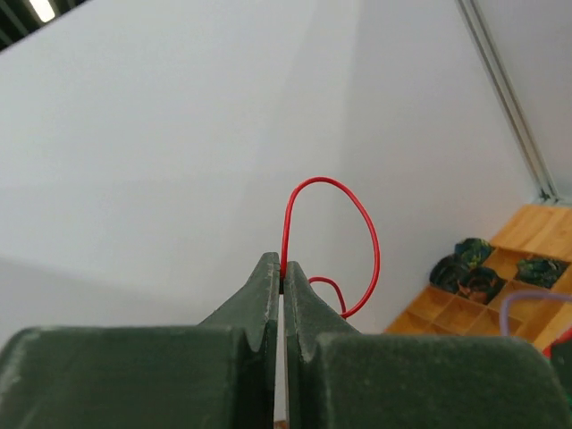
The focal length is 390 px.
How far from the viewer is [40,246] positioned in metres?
0.631

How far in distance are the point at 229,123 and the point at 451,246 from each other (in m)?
0.634

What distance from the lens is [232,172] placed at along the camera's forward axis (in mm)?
743

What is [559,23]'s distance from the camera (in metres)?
0.780

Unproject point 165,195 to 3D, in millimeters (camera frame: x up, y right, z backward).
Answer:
(35, -219, -700)

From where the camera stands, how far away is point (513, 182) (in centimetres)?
103.4

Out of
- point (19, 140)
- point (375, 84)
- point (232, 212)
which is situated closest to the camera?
point (19, 140)

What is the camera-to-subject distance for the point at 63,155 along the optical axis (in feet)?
2.069

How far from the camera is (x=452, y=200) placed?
96.1 centimetres

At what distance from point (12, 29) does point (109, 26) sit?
3.252 metres

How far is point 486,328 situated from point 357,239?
1.059 feet

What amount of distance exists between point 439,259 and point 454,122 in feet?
1.106

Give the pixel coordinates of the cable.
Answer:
[374, 235]

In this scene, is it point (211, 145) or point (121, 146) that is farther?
point (211, 145)

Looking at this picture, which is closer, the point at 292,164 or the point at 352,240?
the point at 292,164

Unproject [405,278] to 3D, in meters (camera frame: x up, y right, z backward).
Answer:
(-0.155, 0.289, -0.933)

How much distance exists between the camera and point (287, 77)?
0.763 m

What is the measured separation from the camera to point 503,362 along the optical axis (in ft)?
0.109
